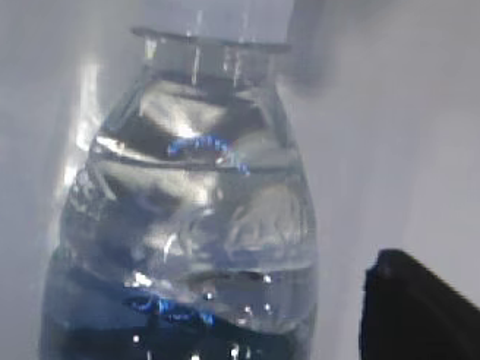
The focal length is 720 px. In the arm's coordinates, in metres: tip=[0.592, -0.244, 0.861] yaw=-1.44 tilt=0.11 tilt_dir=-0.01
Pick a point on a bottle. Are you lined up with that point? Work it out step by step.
Bottle: pixel (190, 239)
Going straight down, the gripper lands at: (161, 228)
Offset right in the picture: about 0.006 m
Offset up in the picture: about -0.002 m
Picture right, in the arm's axes = (cos(yaw), sin(yaw)) = (cos(-1.44), sin(-1.44)) = (0.130, -0.991)
Picture up, in the arm's axes = (-sin(yaw), cos(yaw)) = (0.991, 0.130)
Move = offset right * picture right + offset up * picture up = 0.006 * (0.130, -0.991) + (-0.002) * (0.991, 0.130) = (-0.001, -0.006) m
New position = tip + move = (0.592, -0.244) + (-0.001, -0.006) = (0.591, -0.250) m
Distance to move = sqrt((-0.001)^2 + (-0.006)^2) = 0.006 m
Lined up (within 0.02 m)? 0.006 < 0.02, so yes
